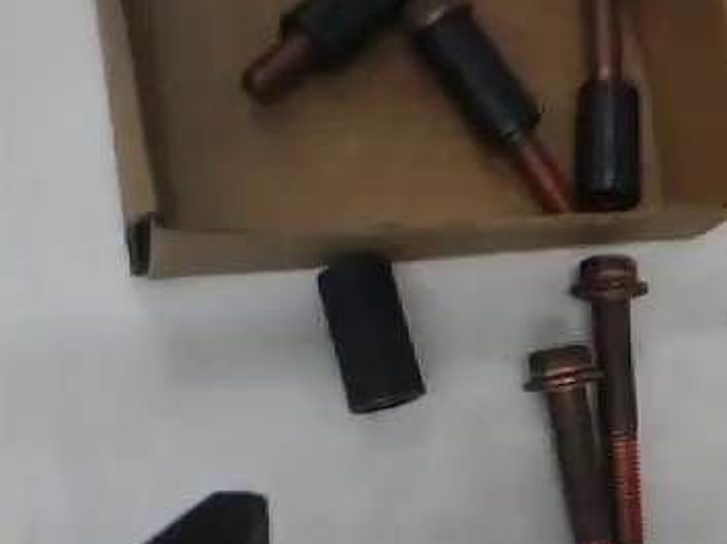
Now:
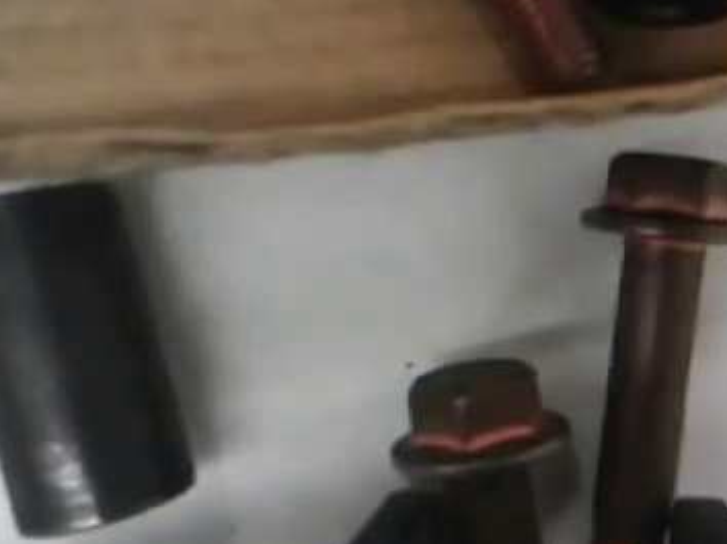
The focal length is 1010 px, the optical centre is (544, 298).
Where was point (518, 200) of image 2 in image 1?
[548, 285]
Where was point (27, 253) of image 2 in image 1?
[367, 285]
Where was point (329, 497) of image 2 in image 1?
[470, 417]
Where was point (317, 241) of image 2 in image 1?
[462, 300]
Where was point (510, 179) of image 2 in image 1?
[544, 276]
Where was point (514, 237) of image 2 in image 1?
[547, 302]
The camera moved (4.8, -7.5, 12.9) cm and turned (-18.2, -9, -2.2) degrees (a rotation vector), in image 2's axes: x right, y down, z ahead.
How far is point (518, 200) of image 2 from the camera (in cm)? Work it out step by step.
In image 1: (548, 285)
Lens distortion: small
Corrected for the turn = (548, 285) rotated by (18.2, 9, 2.2) degrees = (721, -48)
Shift in y = -48 - 200 = -248 px
Pixels from centre = -48 - 298 = -346 px
Depth = (focal length × move down - pixels from centre × move ahead) / shift = (1010 × (-7.5) - (-346) × 12.9) / (-248) = (-7575 - (-4463.4)) / (-248) = -3111.6 / (-248) = 12.5 cm
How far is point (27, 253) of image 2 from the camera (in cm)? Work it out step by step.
In image 1: (367, 285)
Lens distortion: small
Corrected for the turn = (367, 285) rotated by (18.2, 9, 2.2) degrees = (530, -50)
Shift in x = 530 - 27 = 503 px
Pixels from centre = 530 - 544 = -14 px
Depth = (focal length × move right - pixels from centre × move ahead) / shift = (1010 × 4.8 - (-14) × 12.9) / 503 = (4848 - (-180.6)) / 503 = 5028.6 / 503 = 10.0 cm
